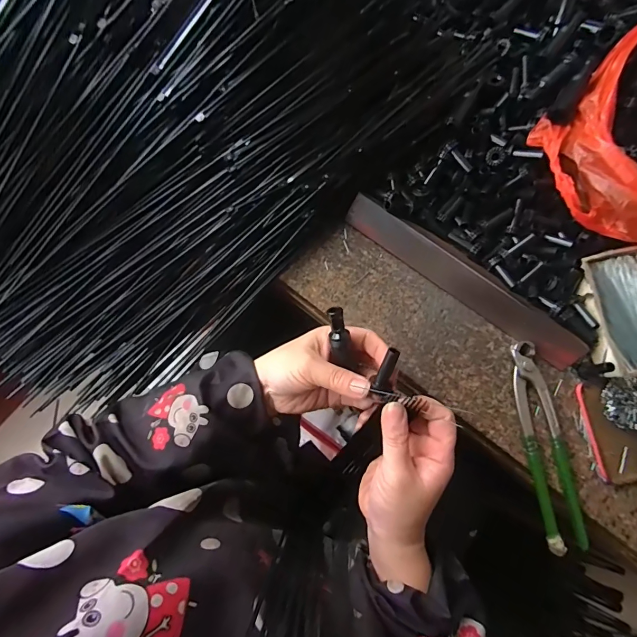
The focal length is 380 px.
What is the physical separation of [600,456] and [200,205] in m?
0.480

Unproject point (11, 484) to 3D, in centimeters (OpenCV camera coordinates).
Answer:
(-21.7, 11.7, 26.9)

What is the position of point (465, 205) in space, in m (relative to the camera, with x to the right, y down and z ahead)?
(0.168, -0.129, 0.433)

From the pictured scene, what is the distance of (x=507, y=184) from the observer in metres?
0.422

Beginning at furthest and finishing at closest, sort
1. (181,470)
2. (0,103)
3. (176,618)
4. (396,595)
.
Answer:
(0,103) > (181,470) > (396,595) > (176,618)

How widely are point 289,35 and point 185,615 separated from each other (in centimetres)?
46.4

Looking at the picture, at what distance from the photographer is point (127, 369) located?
1.246ft

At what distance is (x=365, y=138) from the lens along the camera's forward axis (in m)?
0.392

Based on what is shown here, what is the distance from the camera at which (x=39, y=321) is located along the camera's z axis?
1.237 ft

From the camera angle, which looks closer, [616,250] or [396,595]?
[396,595]

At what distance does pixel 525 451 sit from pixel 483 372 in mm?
85

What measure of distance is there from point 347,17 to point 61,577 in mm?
483

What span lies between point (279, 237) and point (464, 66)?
275 millimetres

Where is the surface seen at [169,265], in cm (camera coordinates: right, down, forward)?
(-15.1, -5.4, 38.5)

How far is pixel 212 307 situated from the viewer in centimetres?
39.8

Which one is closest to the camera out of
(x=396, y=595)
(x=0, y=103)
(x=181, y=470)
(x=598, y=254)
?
(x=396, y=595)

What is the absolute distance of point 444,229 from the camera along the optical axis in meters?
0.427

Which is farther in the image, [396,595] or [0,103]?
[0,103]

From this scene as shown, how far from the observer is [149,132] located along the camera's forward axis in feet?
1.209

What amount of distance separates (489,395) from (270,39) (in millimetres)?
420

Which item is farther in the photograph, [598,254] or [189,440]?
[598,254]

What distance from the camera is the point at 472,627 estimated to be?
27.7cm

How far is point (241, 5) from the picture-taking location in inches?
14.23
